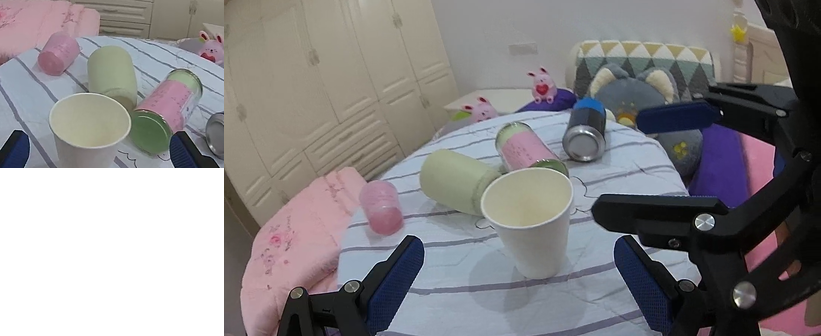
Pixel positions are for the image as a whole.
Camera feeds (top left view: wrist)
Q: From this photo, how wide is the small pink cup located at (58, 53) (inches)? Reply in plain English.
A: The small pink cup located at (58, 53) measures 2.5 in across.
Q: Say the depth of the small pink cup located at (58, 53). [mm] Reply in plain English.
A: In camera coordinates, the small pink cup located at (58, 53) has a depth of 398 mm.
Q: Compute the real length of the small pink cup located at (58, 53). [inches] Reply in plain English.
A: Taking its longest dimension, the small pink cup located at (58, 53) measures about 3.5 in.
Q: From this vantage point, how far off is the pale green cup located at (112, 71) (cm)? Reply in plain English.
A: The z-distance from the camera to the pale green cup located at (112, 71) is 31.9 cm.
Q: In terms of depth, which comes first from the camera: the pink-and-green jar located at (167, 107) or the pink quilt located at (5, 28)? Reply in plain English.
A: Between the pink quilt located at (5, 28) and the pink-and-green jar located at (167, 107), the nearer to the camera turns out to be the pink-and-green jar.
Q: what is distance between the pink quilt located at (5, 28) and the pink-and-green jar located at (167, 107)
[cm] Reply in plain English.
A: A straight line from the pink quilt located at (5, 28) to the pink-and-green jar located at (167, 107) would be 101.5 cm long.
